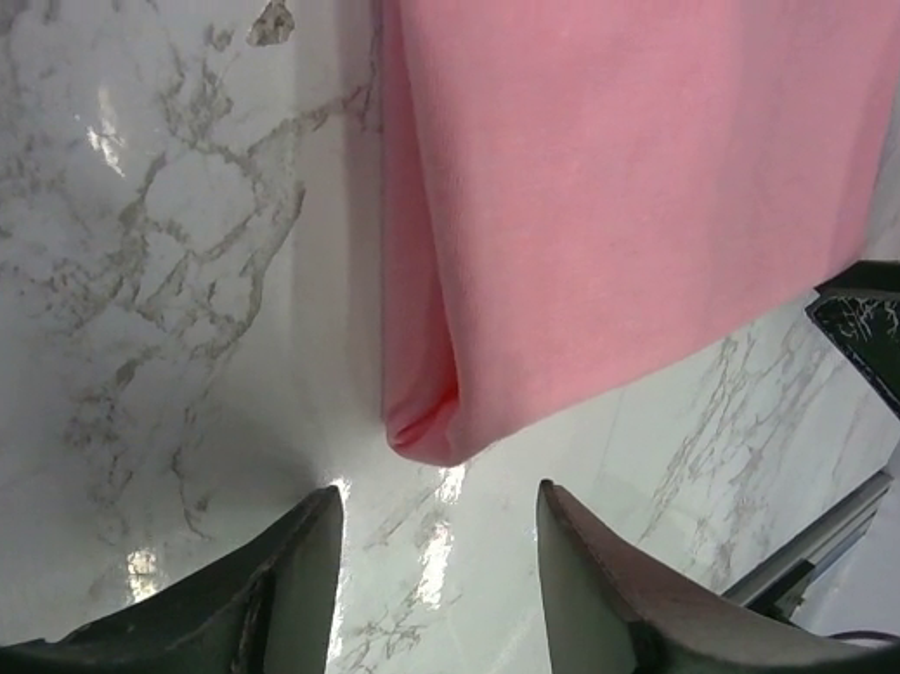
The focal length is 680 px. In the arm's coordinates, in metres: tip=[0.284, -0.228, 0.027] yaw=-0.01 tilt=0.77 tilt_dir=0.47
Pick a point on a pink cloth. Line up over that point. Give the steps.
Pink cloth: at (625, 177)
Where the gripper would land: (382, 464)
Offset right in the picture ≈ 0.048 m
Offset up in the picture ≈ 0.062 m
Picture right, in the arm's axes = (cos(yaw), sin(yaw)) = (cos(-0.01), sin(-0.01)) = (1.000, -0.010)
Picture up, in the arm's axes = (-sin(yaw), cos(yaw)) = (0.010, 1.000)
Move = offset right × picture right + offset up × picture up = 0.048 × (1.000, -0.010) + 0.062 × (0.010, 1.000) = (0.049, 0.062) m
New position = tip + move = (0.284, -0.228) + (0.049, 0.062) = (0.333, -0.166) m
Length of the move = √(0.049² + 0.062²) = 0.079 m
Lined up to begin with (within 0.02 m)? 0.079 ≥ 0.02, so no
